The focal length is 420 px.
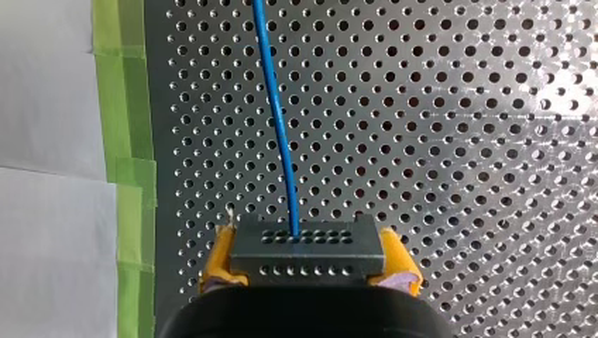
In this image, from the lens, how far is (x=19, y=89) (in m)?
0.41

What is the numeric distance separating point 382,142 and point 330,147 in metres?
0.04

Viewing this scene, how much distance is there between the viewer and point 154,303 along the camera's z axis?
1.428 feet

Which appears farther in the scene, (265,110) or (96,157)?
(96,157)

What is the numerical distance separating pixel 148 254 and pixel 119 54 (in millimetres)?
192

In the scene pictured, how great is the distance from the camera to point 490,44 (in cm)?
33.2

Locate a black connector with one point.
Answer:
[308, 252]

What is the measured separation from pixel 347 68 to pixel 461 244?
0.18 meters

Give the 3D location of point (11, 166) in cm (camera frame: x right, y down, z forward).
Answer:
(-29.4, -1.4, 43.4)

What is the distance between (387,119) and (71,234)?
338 mm

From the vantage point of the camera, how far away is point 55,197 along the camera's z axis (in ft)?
1.42

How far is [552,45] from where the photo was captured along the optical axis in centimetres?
32.5

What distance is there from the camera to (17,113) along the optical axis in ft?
1.37

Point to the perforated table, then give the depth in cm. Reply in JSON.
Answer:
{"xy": [457, 141], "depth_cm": 35.1}

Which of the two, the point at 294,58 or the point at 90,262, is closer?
the point at 294,58

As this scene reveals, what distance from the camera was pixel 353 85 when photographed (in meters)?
0.36

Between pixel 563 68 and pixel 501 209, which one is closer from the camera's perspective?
pixel 563 68

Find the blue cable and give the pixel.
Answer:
[278, 127]

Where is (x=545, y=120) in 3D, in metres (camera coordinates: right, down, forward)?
(0.193, -0.048, 0.337)

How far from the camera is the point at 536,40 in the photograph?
0.33 meters
